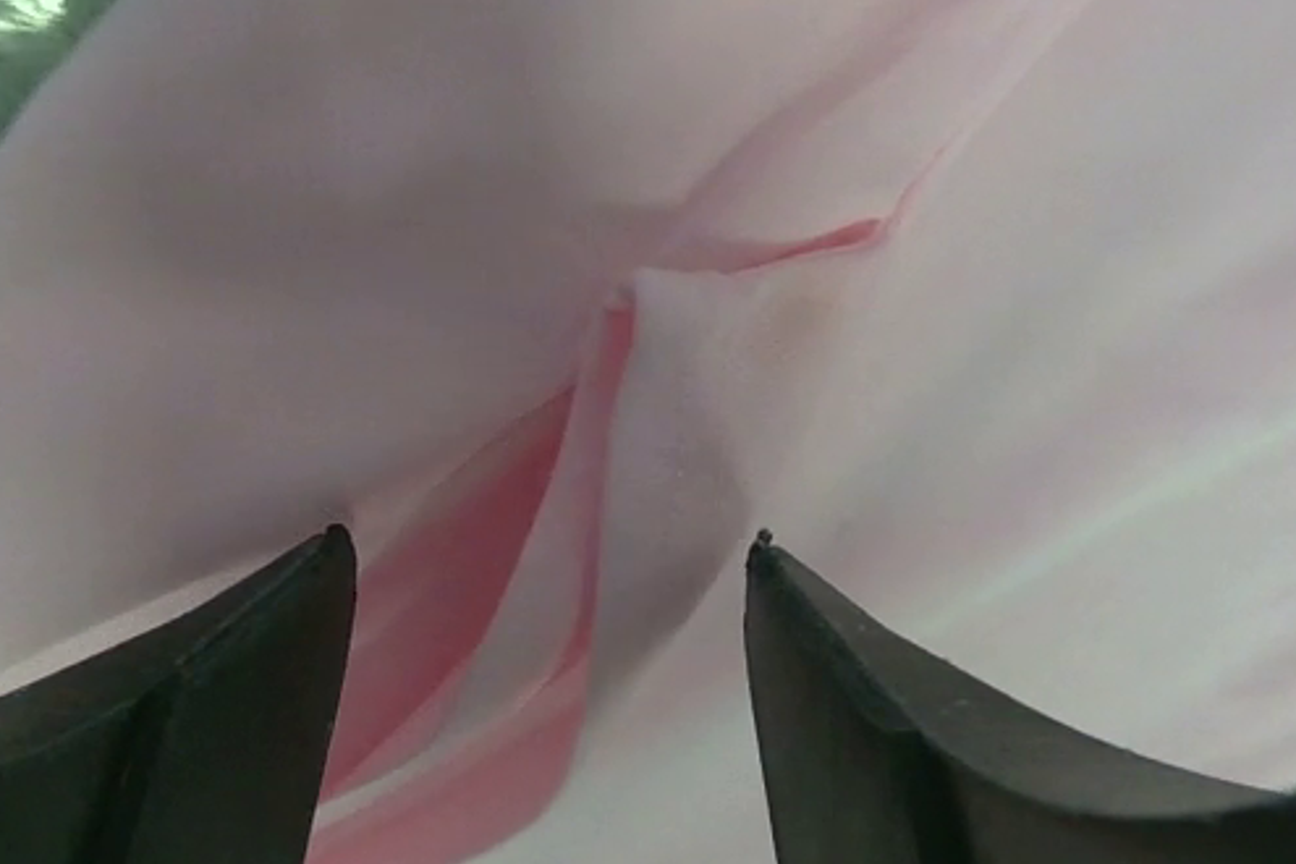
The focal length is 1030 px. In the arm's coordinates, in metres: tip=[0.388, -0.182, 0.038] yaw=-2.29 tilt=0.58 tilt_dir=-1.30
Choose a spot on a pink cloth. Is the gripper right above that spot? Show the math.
Pink cloth: pixel (558, 197)
Going straight down, the gripper lands at: (499, 486)
Offset right in the picture ≈ 0.010 m
Offset up in the picture ≈ 0.048 m
Picture right, in the arm's axes = (cos(yaw), sin(yaw)) = (cos(-2.29), sin(-2.29)) = (-0.659, -0.752)
Picture up, in the arm's axes = (-sin(yaw), cos(yaw)) = (0.752, -0.659)
Move = offset right × picture right + offset up × picture up = 0.010 × (-0.659, -0.752) + 0.048 × (0.752, -0.659) = (0.030, -0.039) m
Target = tip + move = (0.388, -0.182) + (0.030, -0.039) = (0.418, -0.221) m
Distance to move = √(0.030² + (-0.039)²) = 0.049 m
Lined up (within 0.02 m)? 0.049 ≥ 0.02, so no
